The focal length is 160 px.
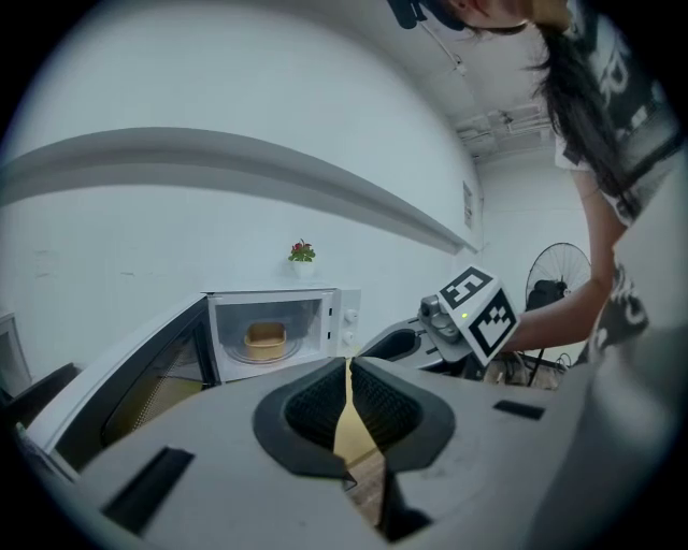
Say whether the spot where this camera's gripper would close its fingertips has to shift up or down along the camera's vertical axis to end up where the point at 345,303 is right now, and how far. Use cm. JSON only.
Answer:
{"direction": "down", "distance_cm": 3.7}

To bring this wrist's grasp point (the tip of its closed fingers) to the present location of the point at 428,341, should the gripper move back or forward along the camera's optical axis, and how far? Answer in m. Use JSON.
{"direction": "forward", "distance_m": 0.053}

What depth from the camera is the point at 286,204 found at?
68.6cm

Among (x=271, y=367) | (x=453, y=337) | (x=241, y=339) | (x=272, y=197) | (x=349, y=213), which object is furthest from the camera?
(x=349, y=213)

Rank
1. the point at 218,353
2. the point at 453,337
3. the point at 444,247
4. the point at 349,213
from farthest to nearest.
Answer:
the point at 444,247
the point at 349,213
the point at 218,353
the point at 453,337

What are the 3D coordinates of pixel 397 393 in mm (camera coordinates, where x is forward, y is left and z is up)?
(61, -24, -54)

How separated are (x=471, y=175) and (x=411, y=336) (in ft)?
9.39

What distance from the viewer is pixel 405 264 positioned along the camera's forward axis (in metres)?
1.22

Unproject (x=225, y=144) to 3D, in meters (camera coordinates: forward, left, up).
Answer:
(0.436, 0.457, 0.498)

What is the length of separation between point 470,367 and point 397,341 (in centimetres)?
9.5

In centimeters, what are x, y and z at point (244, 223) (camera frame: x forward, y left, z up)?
(59.5, 41.4, 20.8)

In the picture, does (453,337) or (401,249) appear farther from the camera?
(401,249)

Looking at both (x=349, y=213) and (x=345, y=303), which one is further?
(x=349, y=213)

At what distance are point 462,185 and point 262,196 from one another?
2136 mm

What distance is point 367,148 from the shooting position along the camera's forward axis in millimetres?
731

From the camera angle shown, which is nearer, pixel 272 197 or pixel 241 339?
pixel 241 339

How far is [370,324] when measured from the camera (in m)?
1.05

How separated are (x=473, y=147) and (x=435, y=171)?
171.9 centimetres

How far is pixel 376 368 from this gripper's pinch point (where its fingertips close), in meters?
0.03

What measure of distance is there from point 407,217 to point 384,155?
0.53 m

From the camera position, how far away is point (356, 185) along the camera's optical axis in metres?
0.79

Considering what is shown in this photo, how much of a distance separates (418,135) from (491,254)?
2022 mm

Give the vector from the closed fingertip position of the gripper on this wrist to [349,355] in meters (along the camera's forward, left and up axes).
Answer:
(0.421, -0.011, -0.230)

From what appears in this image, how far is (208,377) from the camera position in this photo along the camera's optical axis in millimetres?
249

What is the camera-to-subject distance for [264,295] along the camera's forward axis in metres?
0.37

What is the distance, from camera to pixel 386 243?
3.518 ft

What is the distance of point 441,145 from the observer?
1250mm
